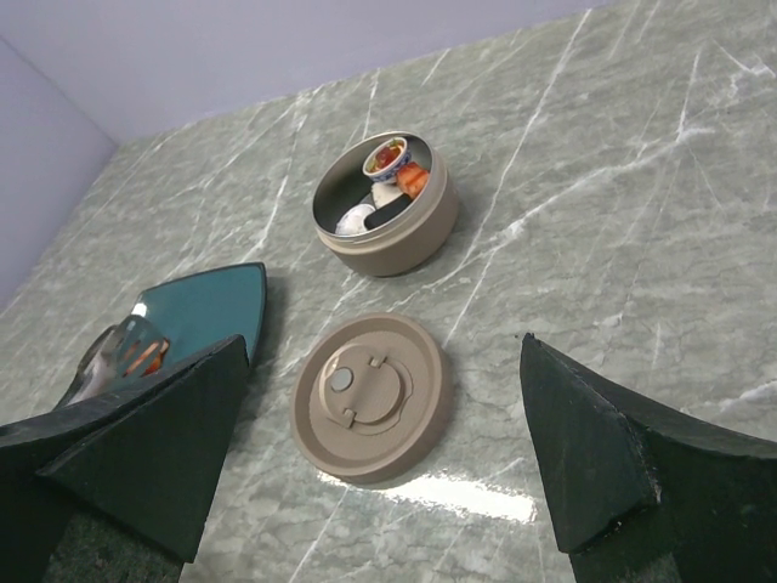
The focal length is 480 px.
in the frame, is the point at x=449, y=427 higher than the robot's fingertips No
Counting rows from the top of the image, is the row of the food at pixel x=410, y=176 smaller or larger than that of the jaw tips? Smaller
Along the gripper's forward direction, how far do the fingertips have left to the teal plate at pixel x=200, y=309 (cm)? 18.9 cm
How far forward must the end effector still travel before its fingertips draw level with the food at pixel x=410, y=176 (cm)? 21.8 cm
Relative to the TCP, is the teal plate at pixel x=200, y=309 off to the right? No
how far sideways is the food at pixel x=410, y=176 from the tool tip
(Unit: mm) 14 mm right
